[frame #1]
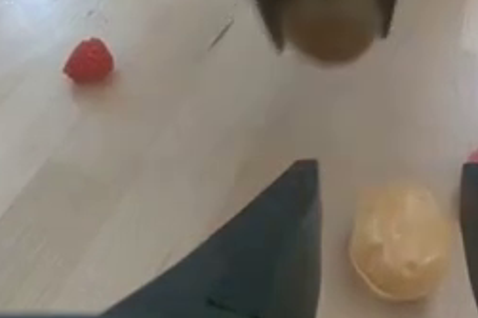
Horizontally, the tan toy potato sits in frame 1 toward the right.
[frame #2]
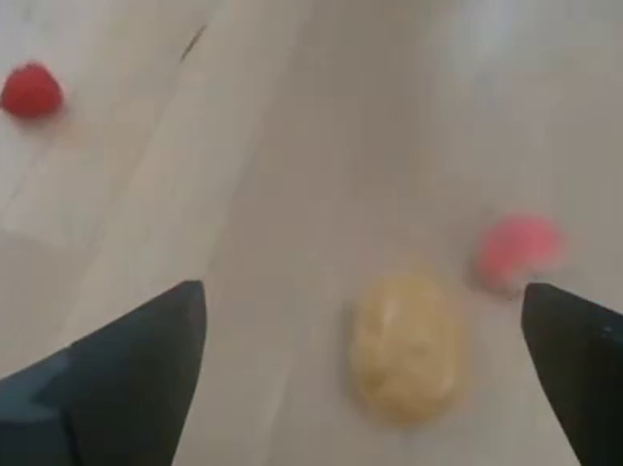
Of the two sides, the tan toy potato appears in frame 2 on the right.
